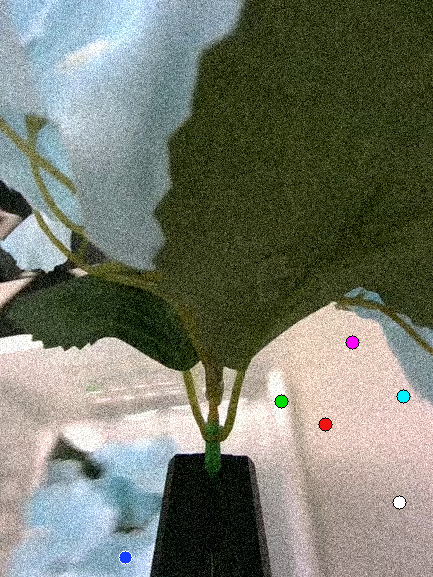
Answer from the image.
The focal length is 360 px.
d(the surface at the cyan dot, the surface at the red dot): 8 centimeters
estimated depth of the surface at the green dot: 34 centimeters
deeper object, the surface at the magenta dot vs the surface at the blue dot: the surface at the magenta dot
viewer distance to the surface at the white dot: 29 centimeters
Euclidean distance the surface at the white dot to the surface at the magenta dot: 14 centimeters
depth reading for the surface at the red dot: 33 centimeters
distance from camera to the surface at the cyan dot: 33 centimeters
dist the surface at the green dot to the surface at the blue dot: 18 centimeters
